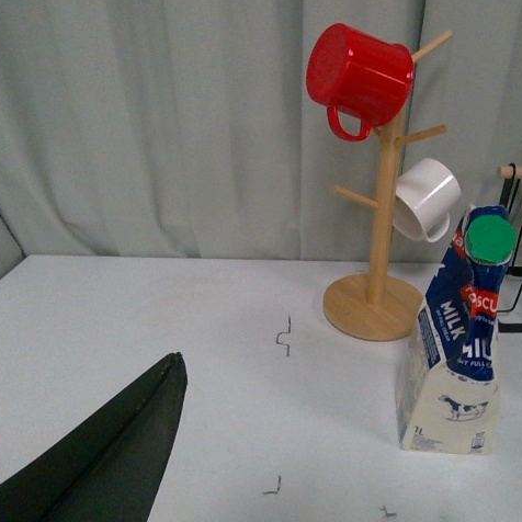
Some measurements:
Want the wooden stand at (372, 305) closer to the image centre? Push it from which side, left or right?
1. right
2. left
1.
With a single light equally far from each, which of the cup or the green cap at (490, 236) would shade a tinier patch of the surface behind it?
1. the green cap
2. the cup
1.
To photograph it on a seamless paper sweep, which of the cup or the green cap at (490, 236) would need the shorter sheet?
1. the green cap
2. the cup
1.
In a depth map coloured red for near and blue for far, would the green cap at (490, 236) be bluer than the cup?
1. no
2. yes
1.
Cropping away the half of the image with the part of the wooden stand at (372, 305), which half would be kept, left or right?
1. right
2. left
2.
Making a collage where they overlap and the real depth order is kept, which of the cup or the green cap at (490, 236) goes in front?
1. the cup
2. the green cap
2.
